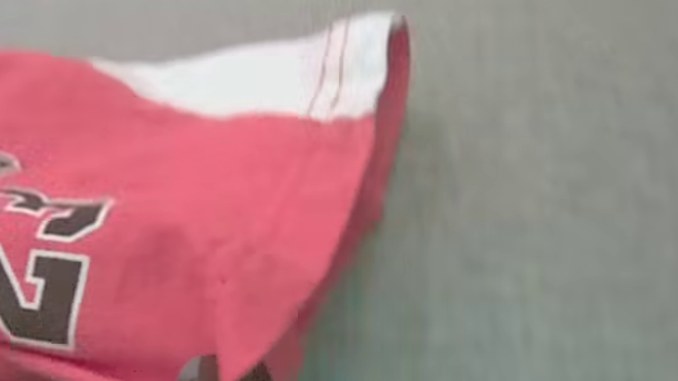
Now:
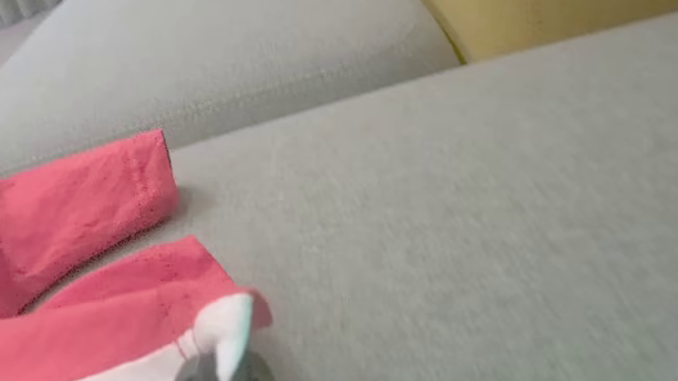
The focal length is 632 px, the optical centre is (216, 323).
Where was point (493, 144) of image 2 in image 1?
[627, 10]
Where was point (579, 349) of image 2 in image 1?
out of view
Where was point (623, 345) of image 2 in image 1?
out of view
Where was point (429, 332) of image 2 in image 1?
[547, 222]
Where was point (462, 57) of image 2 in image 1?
out of view
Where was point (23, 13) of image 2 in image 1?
out of view
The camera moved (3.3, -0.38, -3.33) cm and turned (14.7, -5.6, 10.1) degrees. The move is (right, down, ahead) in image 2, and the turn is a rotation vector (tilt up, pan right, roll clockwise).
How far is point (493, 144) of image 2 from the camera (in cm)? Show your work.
Same point in image 1: (627, 10)
Lens distortion: too large to triangulate
Estimated depth ≈ 25.3 cm
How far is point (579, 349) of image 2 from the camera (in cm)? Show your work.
Same point in image 1: out of view, so can't triangulate
Estimated depth ≈ 16.5 cm
